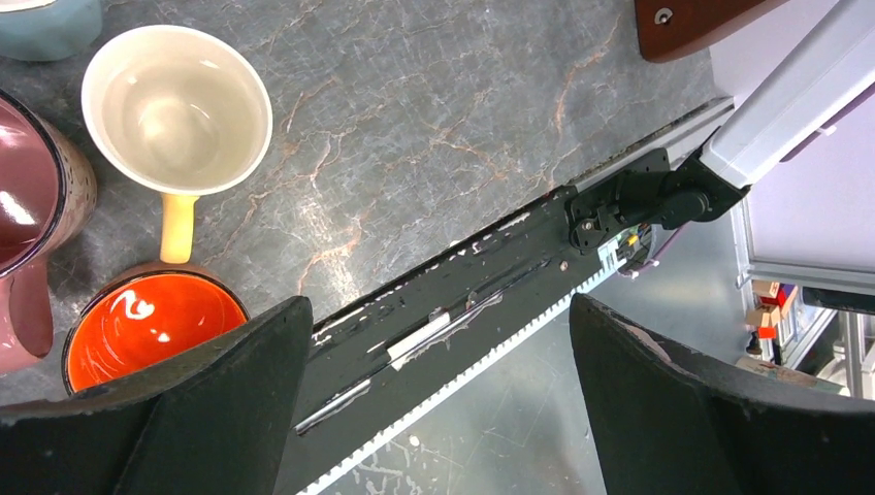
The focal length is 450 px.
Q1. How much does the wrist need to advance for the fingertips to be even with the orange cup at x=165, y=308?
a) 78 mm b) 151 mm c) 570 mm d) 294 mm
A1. a) 78 mm

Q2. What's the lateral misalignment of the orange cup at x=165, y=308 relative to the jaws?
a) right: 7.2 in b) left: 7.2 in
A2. b) left: 7.2 in

